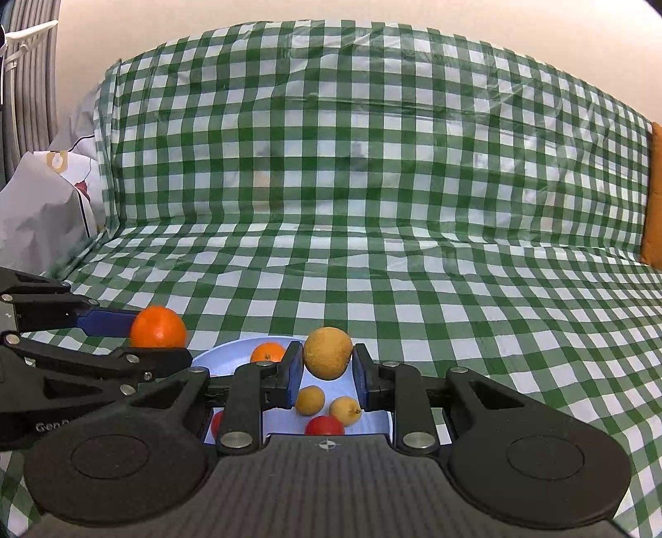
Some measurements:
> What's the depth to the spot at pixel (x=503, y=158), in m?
0.523
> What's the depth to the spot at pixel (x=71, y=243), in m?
0.448
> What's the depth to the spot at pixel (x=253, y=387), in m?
0.081
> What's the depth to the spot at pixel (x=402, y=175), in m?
0.557
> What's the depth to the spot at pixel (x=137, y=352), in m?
0.136
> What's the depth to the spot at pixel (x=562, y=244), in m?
0.563
